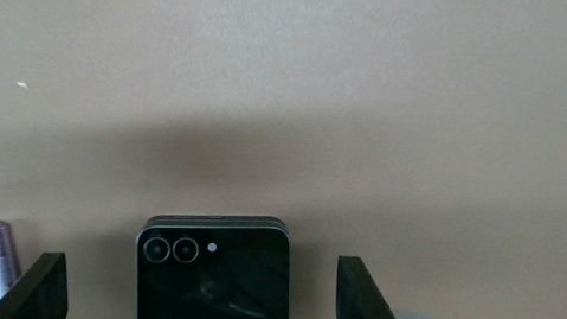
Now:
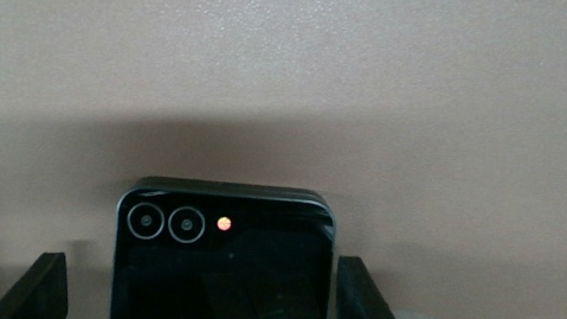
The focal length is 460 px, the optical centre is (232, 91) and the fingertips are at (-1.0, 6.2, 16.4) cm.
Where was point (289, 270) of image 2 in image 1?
[260, 278]
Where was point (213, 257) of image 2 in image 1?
[206, 271]
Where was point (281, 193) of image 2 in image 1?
[250, 222]
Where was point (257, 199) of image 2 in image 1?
[233, 228]
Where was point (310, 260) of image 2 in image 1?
[275, 272]
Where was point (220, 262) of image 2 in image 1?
[212, 274]
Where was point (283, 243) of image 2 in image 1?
[255, 258]
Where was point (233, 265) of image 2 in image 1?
[221, 276]
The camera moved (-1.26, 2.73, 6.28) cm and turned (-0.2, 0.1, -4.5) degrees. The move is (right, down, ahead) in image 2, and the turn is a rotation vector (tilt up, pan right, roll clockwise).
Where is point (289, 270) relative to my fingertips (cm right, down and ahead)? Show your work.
Match in image 1: (260, 278)
Lens distortion: small
With the camera's turn undone = (260, 278) rotated by (0.2, -0.1, 4.5) degrees = (244, 278)
Disparity in x = 244 − 289 = -45 px
Pixels from centre = 244 − 232 = 12 px
Depth = (focal length × move right − pixels from centre × move ahead) ÷ disparity = (460 × (-1.26) − 12 × 6.28) ÷ (-45) = (-579.6 − 75.36) ÷ (-45) = -654.96 ÷ (-45) = 14.6 cm
Right of the camera = (x − centre x) × depth ÷ focal length = (289 − 232) × 14.6 ÷ 460 = 1.8 cm
Down from the camera = (y − centre y) × depth ÷ focal length = (270 − 91) × 14.6 ÷ 460 = 5.7 cm
Offset = (right, down, depth) − fingertips = (1.8, 5.7, 14.6) − (-1.0, 6.2, 16.4) = (2.8, -0.5, -1.8) cm
Would the fingertips close on that exact spot? maybe
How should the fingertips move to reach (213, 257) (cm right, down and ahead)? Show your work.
Match in image 1: (206, 271)
Lens distortion: small
With the camera's turn undone = (206, 271) rotated by (0.2, -0.1, 4.5) degrees = (191, 267)
Disparity in x = 191 − 213 = -22 px
Pixels from centre = 191 − 232 = -41 px
Depth = (focal length × move right − pixels from centre × move ahead) ÷ disparity = (460 × (-1.26) − (-41) × 6.28) ÷ (-22) = (-579.6 − (-257.48)) ÷ (-22) = -322.12 ÷ (-22) = 14.6 cm
Right of the camera = (x − centre x) × depth ÷ focal length = (213 − 232) × 14.6 ÷ 460 = -0.6 cm
Down from the camera = (y − centre y) × depth ÷ focal length = (257 − 91) × 14.6 ÷ 460 = 5.3 cm
Offset = (right, down, depth) − fingertips = (-0.6, 5.3, 14.6) − (-1.0, 6.2, 16.4) = (0.4, -0.9, -1.8) cm
Would the fingertips close on that exact spot? maybe
